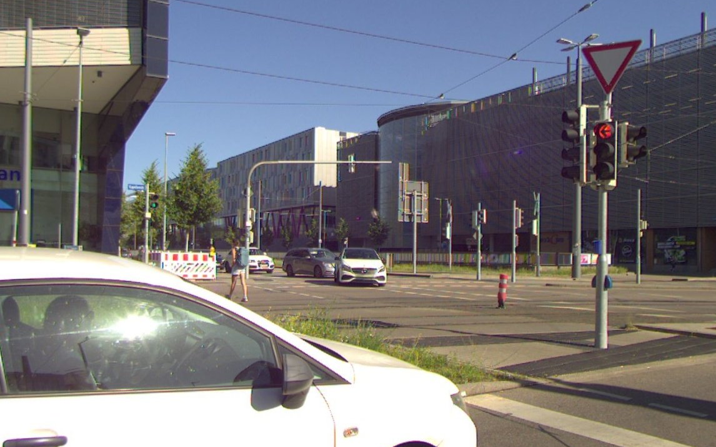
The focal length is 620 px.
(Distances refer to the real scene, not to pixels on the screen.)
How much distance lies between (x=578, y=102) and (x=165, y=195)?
29.1 meters

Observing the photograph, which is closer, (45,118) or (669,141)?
(45,118)

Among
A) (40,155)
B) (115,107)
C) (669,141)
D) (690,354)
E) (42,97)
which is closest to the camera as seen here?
(690,354)

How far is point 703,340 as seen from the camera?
32.0 ft

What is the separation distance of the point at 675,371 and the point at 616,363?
63 cm

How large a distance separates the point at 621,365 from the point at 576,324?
379 centimetres

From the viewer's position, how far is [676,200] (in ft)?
220

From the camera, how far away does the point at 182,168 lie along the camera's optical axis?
35.1 meters

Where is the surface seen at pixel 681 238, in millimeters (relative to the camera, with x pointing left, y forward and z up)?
(-33244, 66989, -1590)

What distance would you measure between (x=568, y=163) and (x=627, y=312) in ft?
19.5

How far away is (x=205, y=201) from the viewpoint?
3491 cm

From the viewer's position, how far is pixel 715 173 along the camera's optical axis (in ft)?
209

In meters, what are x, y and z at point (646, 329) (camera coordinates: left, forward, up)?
(-4.81, 10.76, -1.73)

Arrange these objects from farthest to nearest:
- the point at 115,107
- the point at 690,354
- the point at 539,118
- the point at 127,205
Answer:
the point at 539,118 > the point at 127,205 > the point at 115,107 > the point at 690,354

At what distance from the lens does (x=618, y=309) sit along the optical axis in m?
14.2

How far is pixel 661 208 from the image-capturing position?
68091 millimetres

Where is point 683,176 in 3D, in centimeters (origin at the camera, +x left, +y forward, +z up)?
(-3304, 6637, 449)

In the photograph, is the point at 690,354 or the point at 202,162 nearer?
the point at 690,354

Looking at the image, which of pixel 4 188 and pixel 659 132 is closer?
pixel 4 188

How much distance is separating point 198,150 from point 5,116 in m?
10.4

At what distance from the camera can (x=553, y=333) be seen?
33.1 feet

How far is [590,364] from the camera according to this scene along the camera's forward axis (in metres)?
7.69

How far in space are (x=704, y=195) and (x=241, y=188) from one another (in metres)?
54.0
